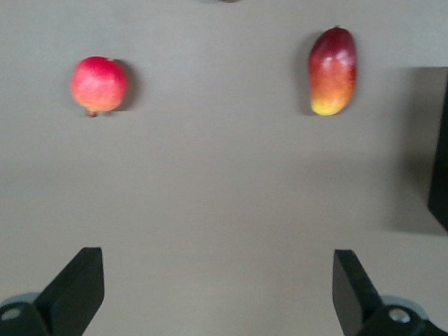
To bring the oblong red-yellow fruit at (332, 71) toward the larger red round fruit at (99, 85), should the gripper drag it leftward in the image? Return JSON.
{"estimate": "yes"}
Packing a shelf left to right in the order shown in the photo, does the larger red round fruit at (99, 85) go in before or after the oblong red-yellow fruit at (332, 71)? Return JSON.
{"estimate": "before"}
